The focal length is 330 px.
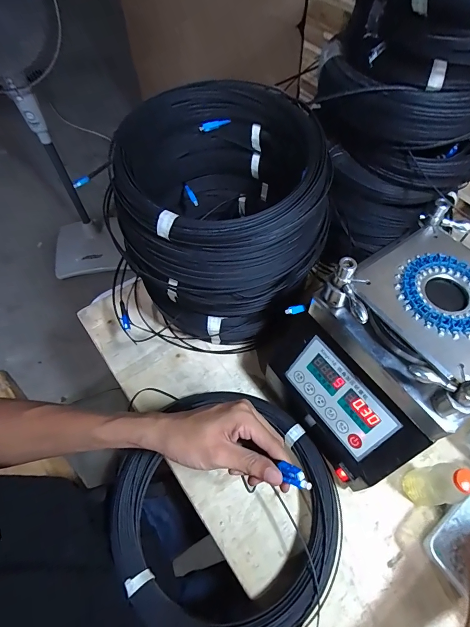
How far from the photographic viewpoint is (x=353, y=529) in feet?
1.54

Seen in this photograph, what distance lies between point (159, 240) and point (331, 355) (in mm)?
265

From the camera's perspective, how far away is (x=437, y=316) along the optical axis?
0.34 m

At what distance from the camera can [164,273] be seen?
0.47 meters

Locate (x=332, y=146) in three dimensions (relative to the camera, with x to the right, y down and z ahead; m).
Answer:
(0.182, -0.307, 0.601)

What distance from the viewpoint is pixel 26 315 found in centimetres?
171.5

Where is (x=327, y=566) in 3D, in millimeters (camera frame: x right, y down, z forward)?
(120, 322, 406)

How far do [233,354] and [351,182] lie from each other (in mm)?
379

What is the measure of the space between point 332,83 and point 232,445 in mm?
565

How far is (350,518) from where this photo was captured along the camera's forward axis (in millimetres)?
479

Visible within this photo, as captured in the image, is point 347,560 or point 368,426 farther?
point 347,560

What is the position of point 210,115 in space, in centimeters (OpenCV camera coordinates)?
(-3.5, -31.2, 53.8)

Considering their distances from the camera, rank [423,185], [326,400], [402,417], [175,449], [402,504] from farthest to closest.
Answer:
[423,185], [402,504], [326,400], [402,417], [175,449]

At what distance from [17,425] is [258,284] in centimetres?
31.7

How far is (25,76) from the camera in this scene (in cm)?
111.1

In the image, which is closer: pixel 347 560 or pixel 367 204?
pixel 347 560

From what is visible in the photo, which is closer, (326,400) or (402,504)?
(326,400)

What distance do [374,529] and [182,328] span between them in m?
0.43

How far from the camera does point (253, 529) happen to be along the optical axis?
48.2 centimetres

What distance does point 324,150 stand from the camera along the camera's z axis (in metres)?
0.44

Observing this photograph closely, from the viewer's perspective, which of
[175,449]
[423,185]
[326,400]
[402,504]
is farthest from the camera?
[423,185]

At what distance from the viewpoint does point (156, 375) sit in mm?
614

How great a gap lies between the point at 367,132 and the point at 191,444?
535mm
